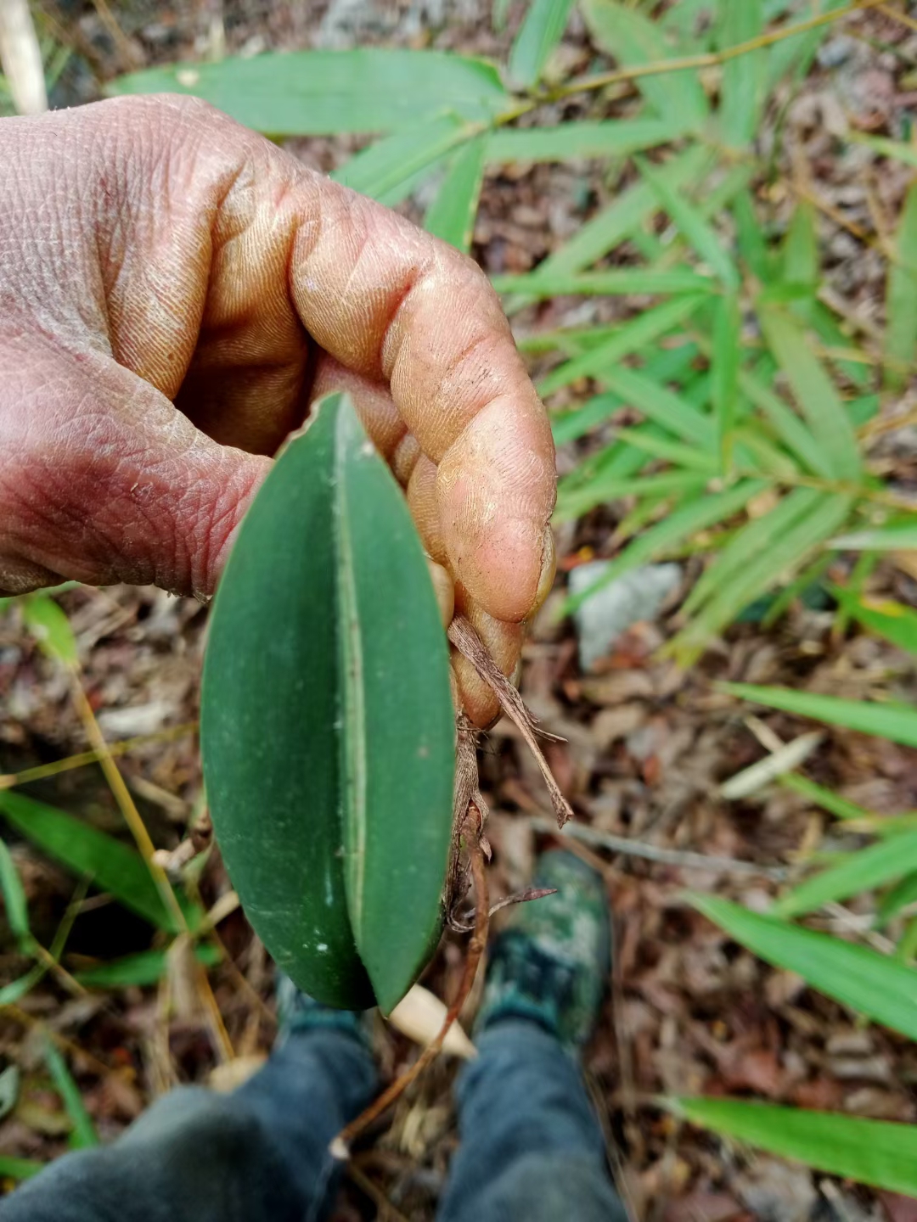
Find the true width of the green shoe near x=553, y=955. 11.0 centimetres.
